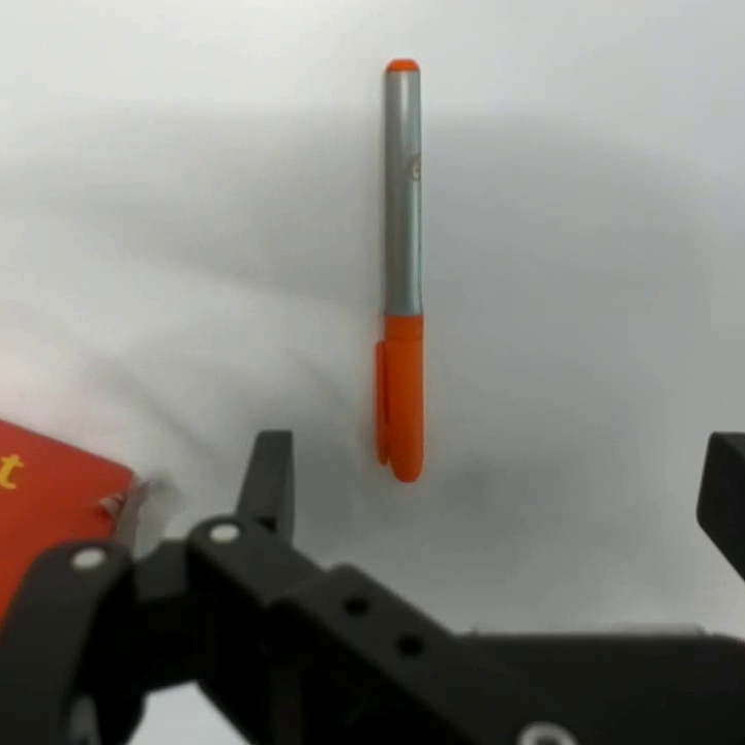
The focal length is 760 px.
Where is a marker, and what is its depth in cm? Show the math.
Pixel: (404, 258)
Edge pixels: (399, 60), (399, 481)
Span in pixels = 481 - 60 = 421 px
True span ≈ 13.9 cm
Distance from the camera = focal length · true span / span in pixels = 760 · 13.9 / 421 = 25.1 cm
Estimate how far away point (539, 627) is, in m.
0.318
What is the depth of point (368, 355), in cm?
25.9
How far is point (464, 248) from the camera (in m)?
0.246
